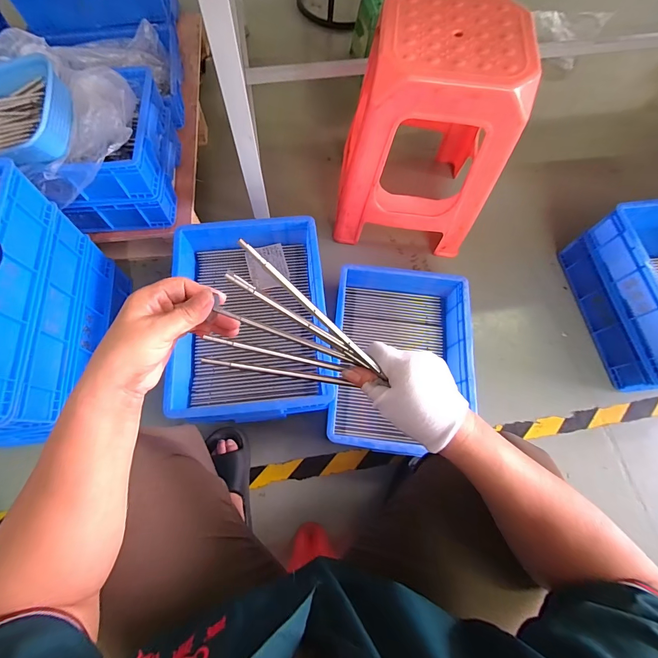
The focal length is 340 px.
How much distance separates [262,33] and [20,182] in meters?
1.357

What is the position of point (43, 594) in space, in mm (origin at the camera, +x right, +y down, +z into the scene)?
(-224, 206, 267)

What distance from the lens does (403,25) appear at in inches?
23.03

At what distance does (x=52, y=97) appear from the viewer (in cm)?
56.9

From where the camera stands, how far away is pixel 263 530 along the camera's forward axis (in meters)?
0.723

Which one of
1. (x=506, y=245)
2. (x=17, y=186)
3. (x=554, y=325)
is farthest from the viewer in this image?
(x=506, y=245)

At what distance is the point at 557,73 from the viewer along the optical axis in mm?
1197

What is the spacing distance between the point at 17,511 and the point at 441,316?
821 mm

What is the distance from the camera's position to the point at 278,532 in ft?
2.381

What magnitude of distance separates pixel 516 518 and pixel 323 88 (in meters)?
1.175

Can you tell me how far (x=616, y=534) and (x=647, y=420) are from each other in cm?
69.4

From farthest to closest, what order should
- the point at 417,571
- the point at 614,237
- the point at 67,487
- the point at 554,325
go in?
the point at 554,325
the point at 614,237
the point at 417,571
the point at 67,487

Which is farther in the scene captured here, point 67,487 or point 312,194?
point 312,194

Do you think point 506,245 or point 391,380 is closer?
point 391,380

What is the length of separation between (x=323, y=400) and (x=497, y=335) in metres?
0.506

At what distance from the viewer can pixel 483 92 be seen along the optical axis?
0.556m

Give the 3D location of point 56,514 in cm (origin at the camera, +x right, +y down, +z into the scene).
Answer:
(-21.7, 14.7, 26.9)

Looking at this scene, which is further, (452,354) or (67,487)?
(452,354)

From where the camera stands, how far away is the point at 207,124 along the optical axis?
3.363 feet

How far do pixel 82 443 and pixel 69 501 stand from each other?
1.82 inches

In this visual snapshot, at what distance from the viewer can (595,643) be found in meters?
0.255

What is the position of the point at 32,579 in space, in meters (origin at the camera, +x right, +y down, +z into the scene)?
(-0.230, 0.193, 0.264)

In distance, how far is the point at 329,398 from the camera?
71.5 centimetres
